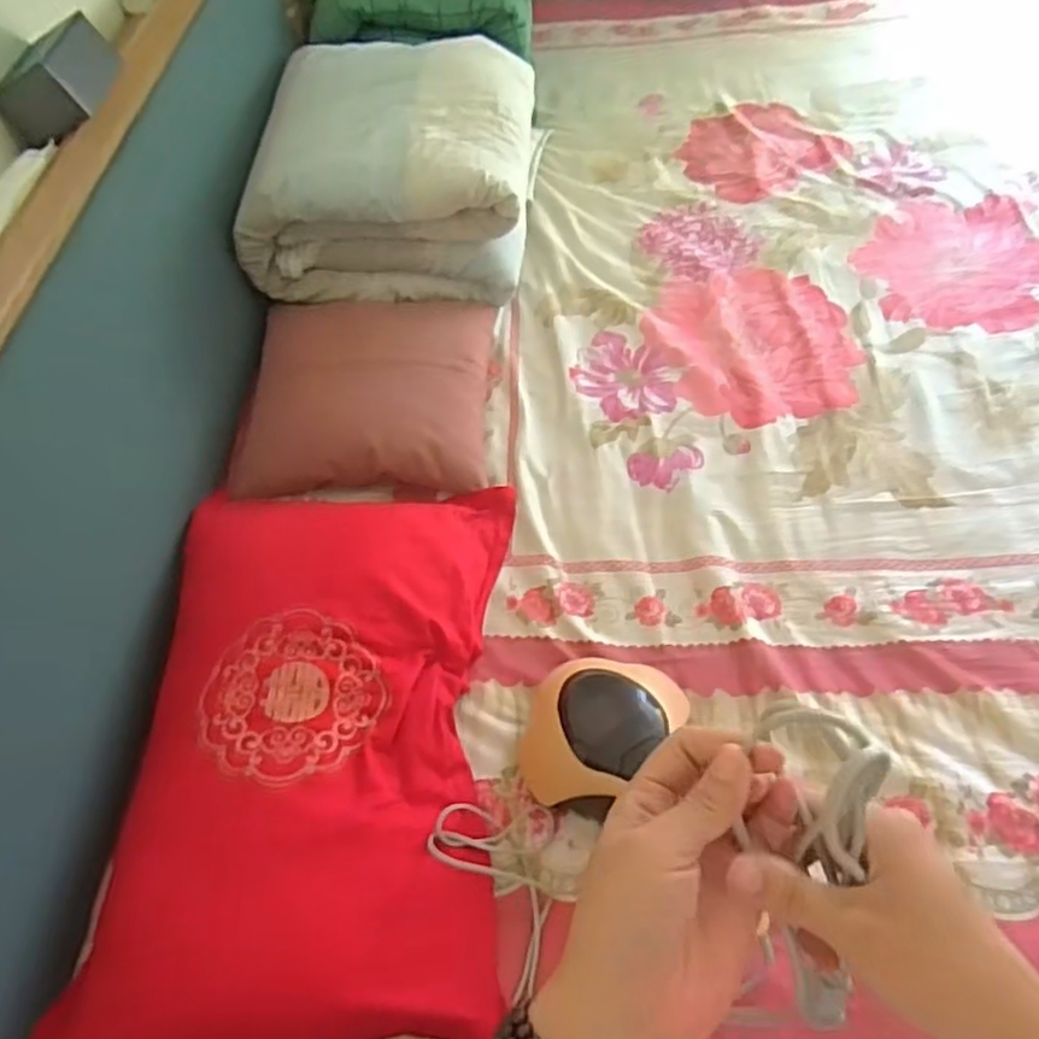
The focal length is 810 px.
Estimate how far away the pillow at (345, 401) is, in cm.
127.0
